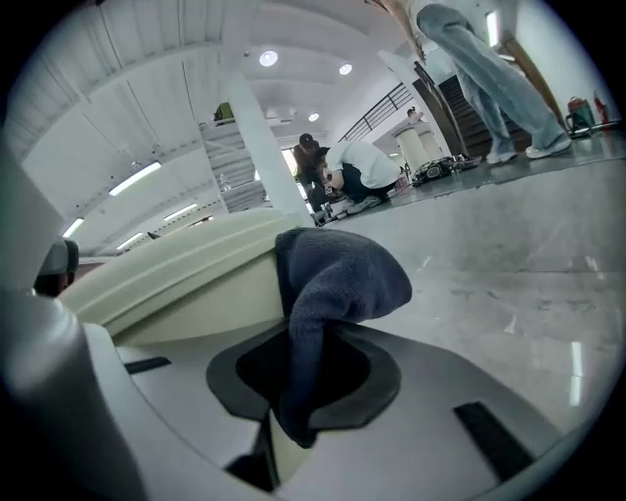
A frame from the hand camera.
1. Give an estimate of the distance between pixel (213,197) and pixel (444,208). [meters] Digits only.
5.8
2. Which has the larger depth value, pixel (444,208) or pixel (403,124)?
pixel (403,124)
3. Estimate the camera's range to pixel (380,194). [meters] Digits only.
1.0
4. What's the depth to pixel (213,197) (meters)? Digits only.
4.4
